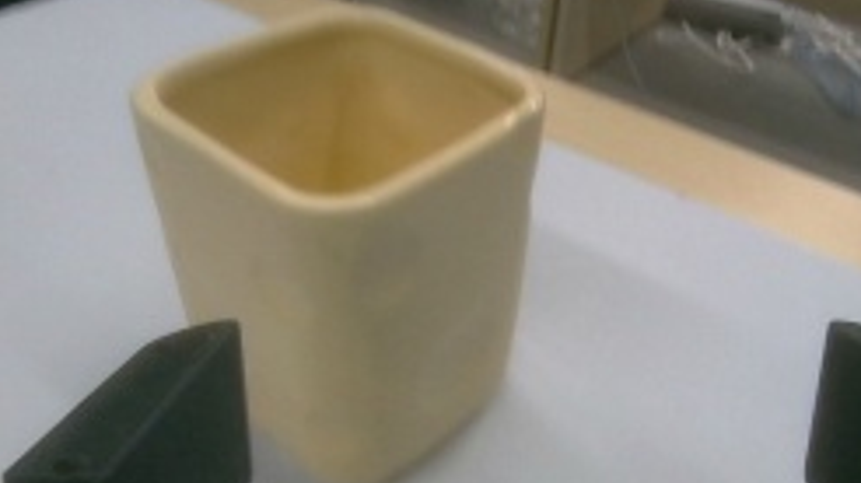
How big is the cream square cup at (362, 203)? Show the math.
Physical size ≈ 13.0 cm
Opposite edges: (313, 20), (429, 453)
Size in pixels = √((429 − 313)² + (453 − 20)²) = 448 px
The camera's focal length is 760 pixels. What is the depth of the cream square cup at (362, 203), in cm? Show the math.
Depth = focal length × physical size / size in pixels = 760 × 13.0 / 448 = 22.1 cm
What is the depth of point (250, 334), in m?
0.200
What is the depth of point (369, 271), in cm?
16.7
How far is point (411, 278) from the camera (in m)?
0.177
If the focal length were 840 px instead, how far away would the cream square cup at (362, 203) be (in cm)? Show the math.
Depth = focal length × physical size / size in pixels = 840 × 13.0 / 448 = 24.4 cm
